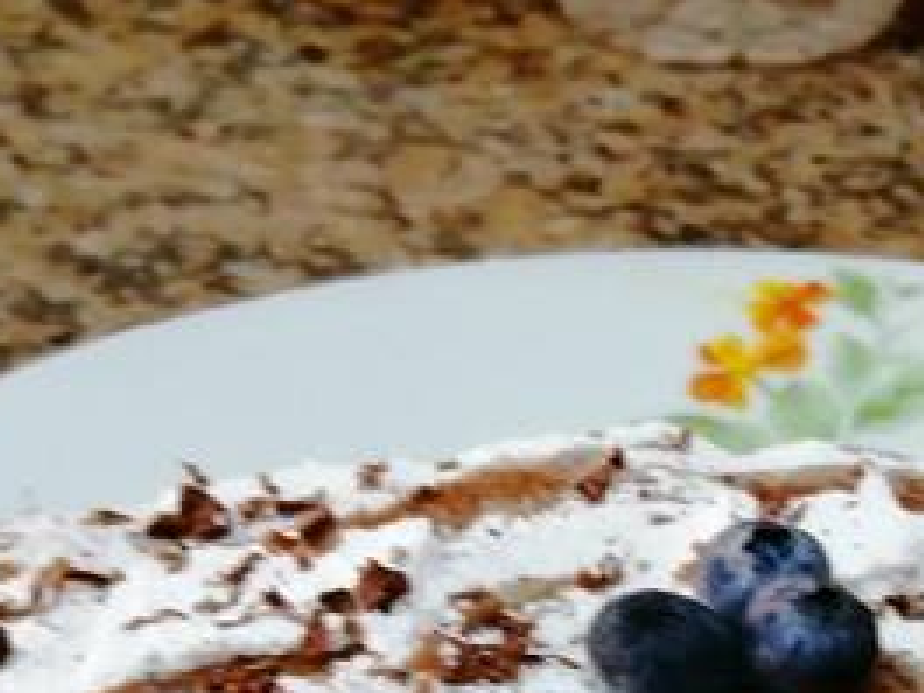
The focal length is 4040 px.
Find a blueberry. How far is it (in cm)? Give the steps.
Pixel: (666, 652)
Endpoints: (589, 628), (747, 684)
Span in pixels = √((747 - 589)² + (684 - 628)²) = 168 px
Real span ≈ 1.6 cm
Depth = focal length × real span / span in pixels = 4040 × 1.6 / 168 = 38.5 cm
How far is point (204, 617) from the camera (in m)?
0.41
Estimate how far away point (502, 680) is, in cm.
39.9
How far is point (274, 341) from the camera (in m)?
0.47
